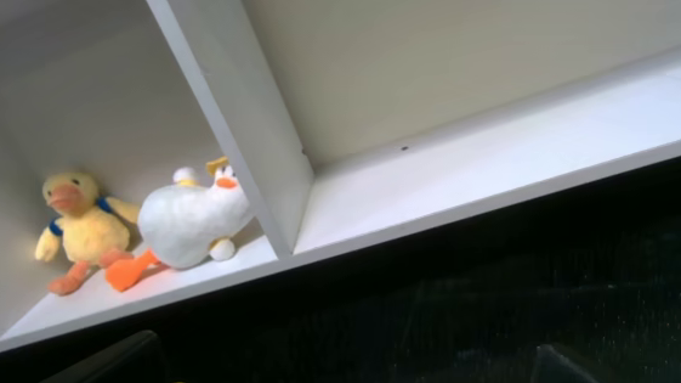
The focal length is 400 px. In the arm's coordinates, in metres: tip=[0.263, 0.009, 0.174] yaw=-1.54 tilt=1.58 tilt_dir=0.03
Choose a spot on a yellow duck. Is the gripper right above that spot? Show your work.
Yellow duck: at (92, 232)
Going straight down, the gripper lands: below the image
Offset right in the image ≈ -0.316 m
Offset up in the image ≈ 0.291 m
Image right, in the arm's axes = (cos(yaw), sin(yaw)) = (cos(-1.54), sin(-1.54)) = (0.031, -1.000)
Image up, in the arm's axes = (-sin(yaw), cos(yaw)) = (1.000, 0.031)
Move = offset right × image right + offset up × image up = -0.316 × (0.031, -1.000) + 0.291 × (1.000, 0.031) = (0.281, 0.325) m
New position = tip + move = (0.263, 0.009) + (0.281, 0.325) = (0.544, 0.334) m
Length of the move = √(0.281² + 0.325²) = 0.430 m
Lined up (within 0.02 m)? 0.430 ≥ 0.02, so no
